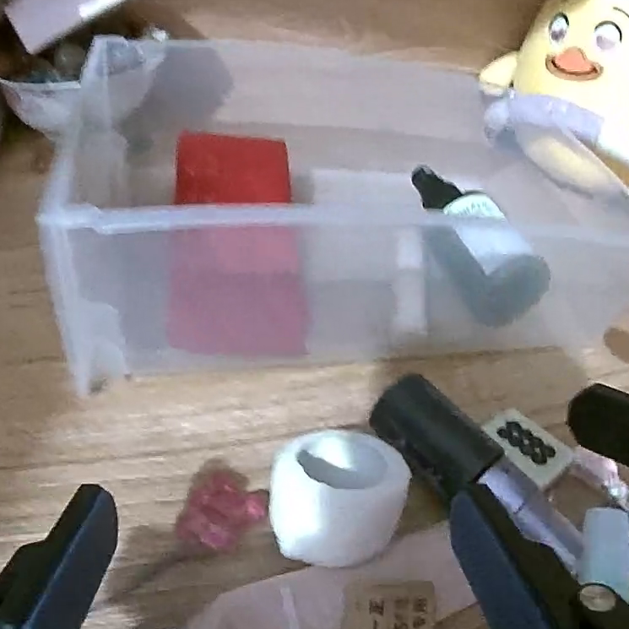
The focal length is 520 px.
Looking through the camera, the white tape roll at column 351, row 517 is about thirteen centimetres away.
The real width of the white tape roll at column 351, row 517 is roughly four centimetres.
